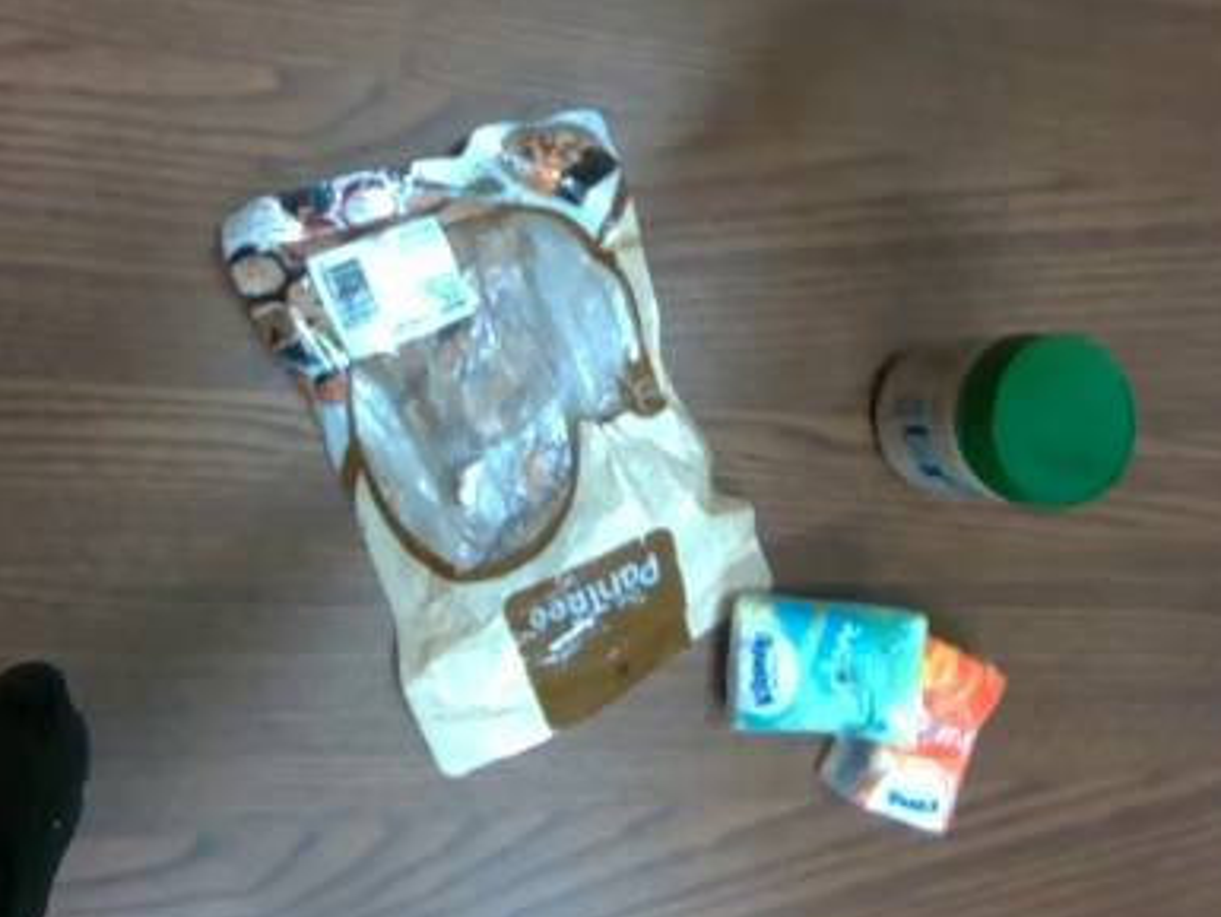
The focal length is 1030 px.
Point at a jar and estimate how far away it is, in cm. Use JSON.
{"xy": [1006, 414], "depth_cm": 37.7}
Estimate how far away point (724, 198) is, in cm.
44.0
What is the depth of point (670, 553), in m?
0.396
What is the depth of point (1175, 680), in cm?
49.7
